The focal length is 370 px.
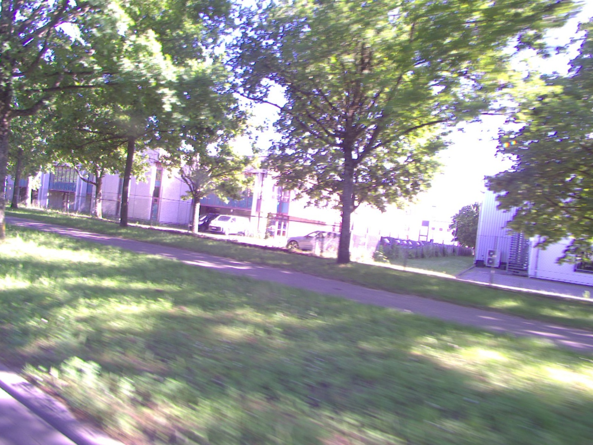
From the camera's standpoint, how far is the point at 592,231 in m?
12.1

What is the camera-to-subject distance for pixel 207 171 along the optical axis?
22939 mm

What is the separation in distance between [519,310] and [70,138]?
20388 mm

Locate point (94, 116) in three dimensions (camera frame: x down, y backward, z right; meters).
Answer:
(-4.61, -16.55, -9.18)

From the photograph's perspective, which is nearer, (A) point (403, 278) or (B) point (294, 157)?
(A) point (403, 278)

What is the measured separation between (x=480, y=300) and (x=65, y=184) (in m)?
62.6

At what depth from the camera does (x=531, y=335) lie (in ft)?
20.5

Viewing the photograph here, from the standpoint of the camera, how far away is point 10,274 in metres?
6.06

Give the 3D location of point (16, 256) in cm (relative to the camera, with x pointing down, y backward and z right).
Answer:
(72, -810, -630)

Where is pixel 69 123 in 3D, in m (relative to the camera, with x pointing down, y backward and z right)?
(-4.23, -16.22, -10.15)

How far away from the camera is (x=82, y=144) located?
1935 centimetres

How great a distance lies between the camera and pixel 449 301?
860 centimetres

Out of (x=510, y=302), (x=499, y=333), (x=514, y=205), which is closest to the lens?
(x=499, y=333)

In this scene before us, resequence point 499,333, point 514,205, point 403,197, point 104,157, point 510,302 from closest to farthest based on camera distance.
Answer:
point 499,333
point 510,302
point 514,205
point 403,197
point 104,157

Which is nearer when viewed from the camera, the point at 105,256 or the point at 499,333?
the point at 499,333

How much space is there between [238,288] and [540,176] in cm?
1101

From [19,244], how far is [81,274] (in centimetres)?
369

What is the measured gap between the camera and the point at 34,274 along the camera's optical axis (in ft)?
20.4

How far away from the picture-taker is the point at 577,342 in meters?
6.23

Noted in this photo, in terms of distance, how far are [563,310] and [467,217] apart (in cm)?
6402

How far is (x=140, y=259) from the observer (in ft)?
30.4

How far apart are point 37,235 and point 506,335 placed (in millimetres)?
12946
